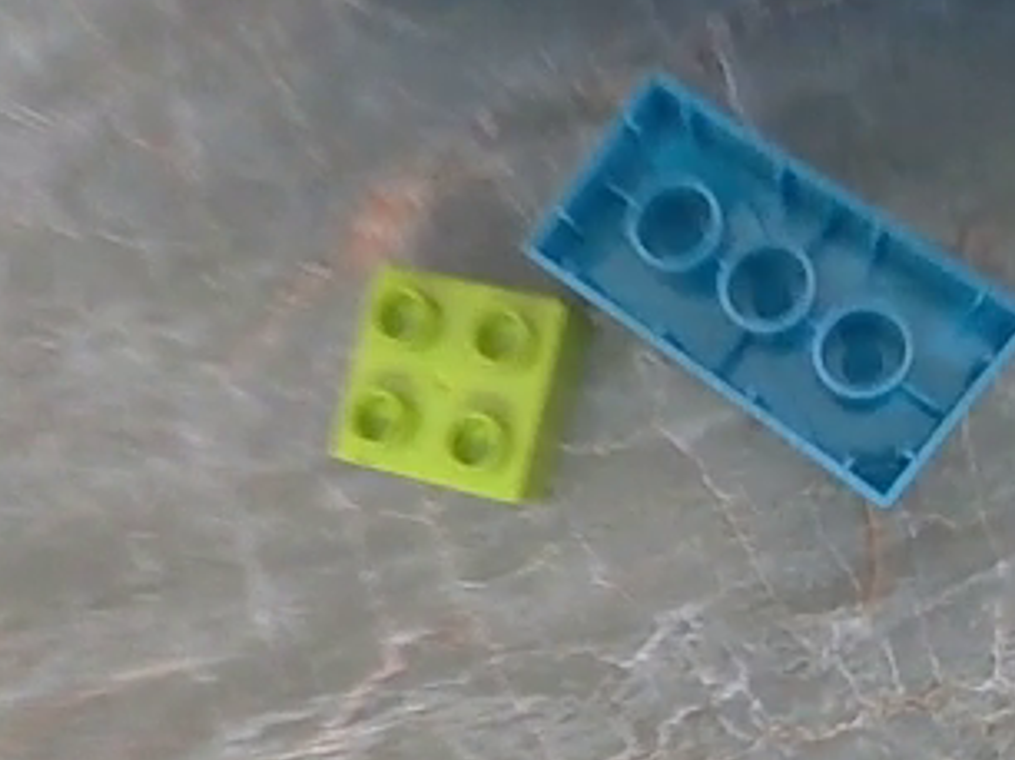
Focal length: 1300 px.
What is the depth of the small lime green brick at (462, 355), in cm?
20.2
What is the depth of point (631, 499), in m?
0.210
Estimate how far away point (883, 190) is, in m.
0.196
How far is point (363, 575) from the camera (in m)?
0.227
